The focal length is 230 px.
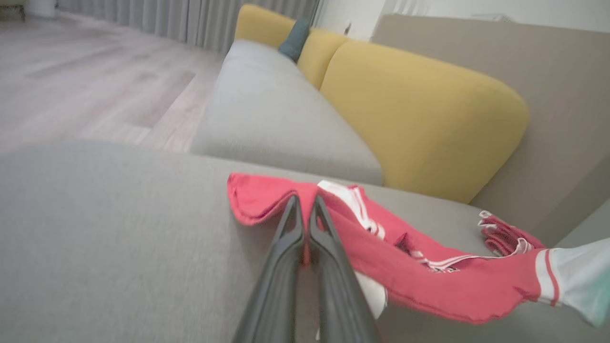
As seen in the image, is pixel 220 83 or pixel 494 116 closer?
pixel 494 116

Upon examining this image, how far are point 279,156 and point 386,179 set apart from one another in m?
0.398

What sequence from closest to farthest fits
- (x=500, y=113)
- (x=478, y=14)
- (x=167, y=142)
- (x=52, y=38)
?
(x=500, y=113) < (x=167, y=142) < (x=478, y=14) < (x=52, y=38)

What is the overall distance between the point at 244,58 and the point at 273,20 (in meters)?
1.306

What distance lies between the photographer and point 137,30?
2845 millimetres

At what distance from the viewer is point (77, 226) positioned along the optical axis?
22.8cm

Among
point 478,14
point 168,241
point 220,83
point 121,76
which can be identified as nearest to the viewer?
point 168,241

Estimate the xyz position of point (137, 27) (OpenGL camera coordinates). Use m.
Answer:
(-2.160, 1.990, -2.898)

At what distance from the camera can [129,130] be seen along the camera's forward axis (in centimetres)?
104.7

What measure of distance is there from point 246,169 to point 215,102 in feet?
1.394

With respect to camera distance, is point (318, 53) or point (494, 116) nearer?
point (494, 116)

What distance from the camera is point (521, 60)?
73.8cm

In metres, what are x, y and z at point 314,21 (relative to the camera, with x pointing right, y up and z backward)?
(0.134, 2.173, -3.110)

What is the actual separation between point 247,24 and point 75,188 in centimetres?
269.4

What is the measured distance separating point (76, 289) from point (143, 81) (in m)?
1.821

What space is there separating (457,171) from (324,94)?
39.08 inches

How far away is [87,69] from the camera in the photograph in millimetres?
1430

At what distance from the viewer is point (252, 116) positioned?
26.05 inches

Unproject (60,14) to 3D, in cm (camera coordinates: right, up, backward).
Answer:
(-273.9, 187.9, -239.7)

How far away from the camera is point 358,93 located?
1.074 m

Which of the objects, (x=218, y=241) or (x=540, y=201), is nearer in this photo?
(x=218, y=241)

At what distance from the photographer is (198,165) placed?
1.254 ft

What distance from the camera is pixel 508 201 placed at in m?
0.712
